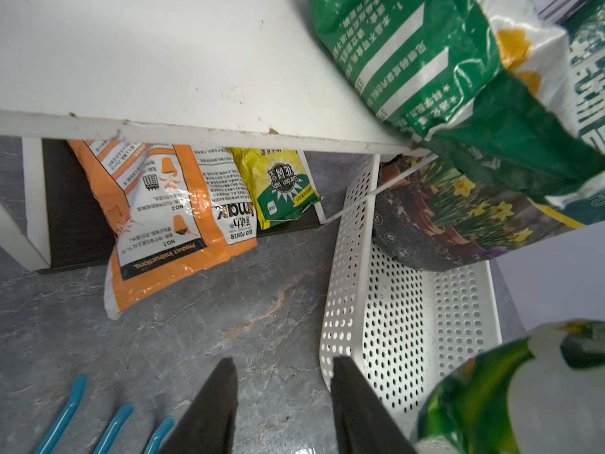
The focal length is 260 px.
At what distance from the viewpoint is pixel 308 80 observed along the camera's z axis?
158mm

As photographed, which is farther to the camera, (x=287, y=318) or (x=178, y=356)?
(x=287, y=318)

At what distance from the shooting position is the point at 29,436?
15.7 cm

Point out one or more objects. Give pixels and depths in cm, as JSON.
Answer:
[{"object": "orange-and-white packet", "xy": [164, 218], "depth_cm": 18.0}]

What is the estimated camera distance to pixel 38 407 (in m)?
0.163

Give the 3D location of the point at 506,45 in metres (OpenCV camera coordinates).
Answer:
(0.103, -0.087, 0.140)

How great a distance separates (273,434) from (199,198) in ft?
0.703

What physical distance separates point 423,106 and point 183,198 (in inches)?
6.75

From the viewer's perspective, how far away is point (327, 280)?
1.116ft

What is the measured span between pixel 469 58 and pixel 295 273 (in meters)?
0.240

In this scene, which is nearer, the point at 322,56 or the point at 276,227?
the point at 322,56

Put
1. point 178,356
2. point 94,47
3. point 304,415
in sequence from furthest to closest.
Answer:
point 304,415
point 178,356
point 94,47

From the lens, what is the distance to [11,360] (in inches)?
6.36

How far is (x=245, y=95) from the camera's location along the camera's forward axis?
124mm

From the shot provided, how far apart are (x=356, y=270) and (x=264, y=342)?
0.117m

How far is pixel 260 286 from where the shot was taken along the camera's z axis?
28.4 cm

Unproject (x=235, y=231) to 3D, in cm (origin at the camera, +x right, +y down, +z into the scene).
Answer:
(-5.8, 0.4, 21.9)

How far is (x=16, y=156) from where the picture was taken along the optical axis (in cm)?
19.5
